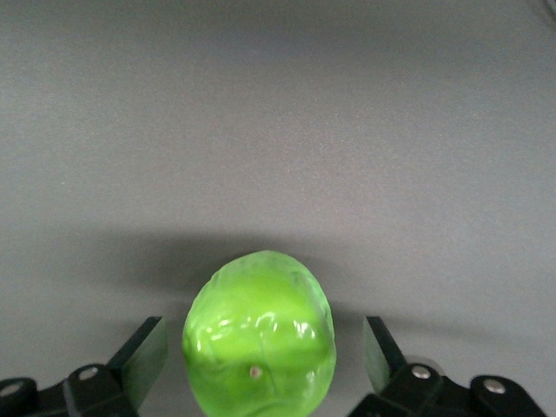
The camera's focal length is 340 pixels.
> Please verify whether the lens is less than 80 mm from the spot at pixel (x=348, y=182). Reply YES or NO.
NO
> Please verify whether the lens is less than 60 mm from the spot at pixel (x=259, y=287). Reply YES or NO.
NO
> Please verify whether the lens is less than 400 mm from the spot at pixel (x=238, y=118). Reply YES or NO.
YES
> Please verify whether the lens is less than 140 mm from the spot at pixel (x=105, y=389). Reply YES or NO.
YES
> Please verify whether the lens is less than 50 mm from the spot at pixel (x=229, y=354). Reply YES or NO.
NO
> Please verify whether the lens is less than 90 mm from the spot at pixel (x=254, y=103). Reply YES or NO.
NO
